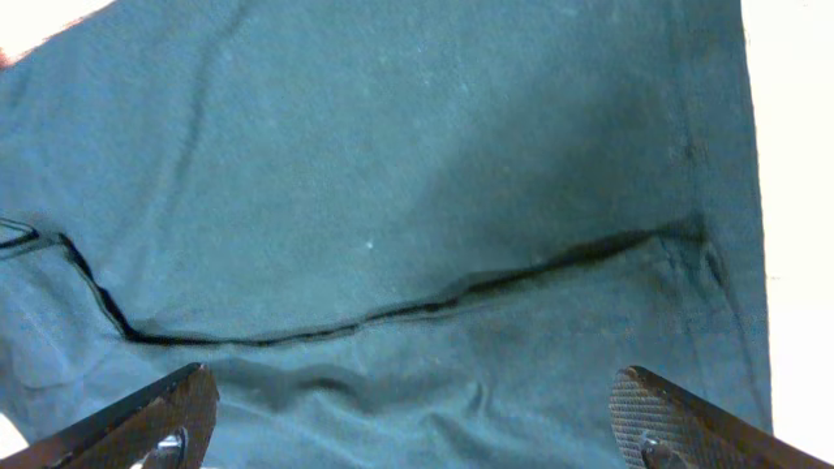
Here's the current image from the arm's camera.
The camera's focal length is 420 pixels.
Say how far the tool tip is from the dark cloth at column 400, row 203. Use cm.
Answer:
12.7 cm.
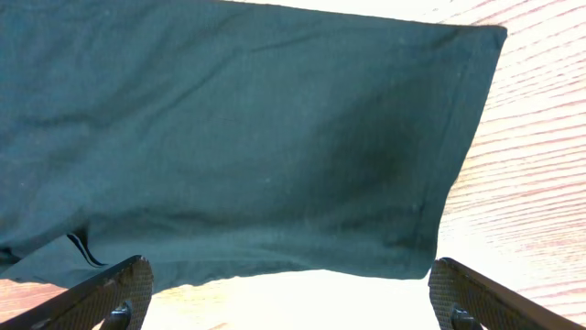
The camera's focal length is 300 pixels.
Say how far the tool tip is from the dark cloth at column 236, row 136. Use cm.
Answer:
22.2 cm.
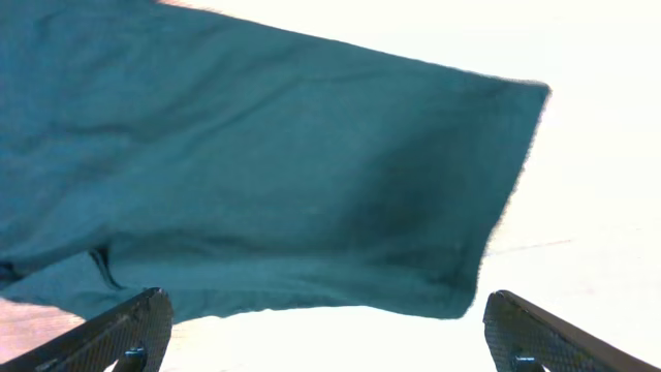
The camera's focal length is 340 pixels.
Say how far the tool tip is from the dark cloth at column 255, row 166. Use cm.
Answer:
26.6 cm.
